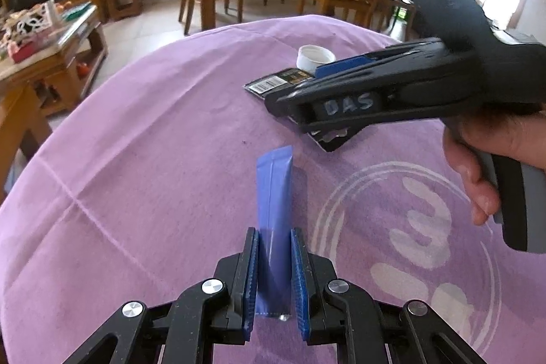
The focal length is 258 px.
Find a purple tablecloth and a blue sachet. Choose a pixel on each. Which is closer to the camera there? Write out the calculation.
Purple tablecloth: pixel (136, 164), depth: about 16.2 cm
Blue sachet: pixel (274, 190), depth: about 14.1 cm
Comparison: 14.1 < 16.2
Answer: blue sachet
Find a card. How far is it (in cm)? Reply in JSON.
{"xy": [273, 84], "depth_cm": 21.6}
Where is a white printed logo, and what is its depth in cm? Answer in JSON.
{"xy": [415, 232], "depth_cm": 15.0}
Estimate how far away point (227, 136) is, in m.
0.18
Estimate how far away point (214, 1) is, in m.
1.57
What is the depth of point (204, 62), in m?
0.24
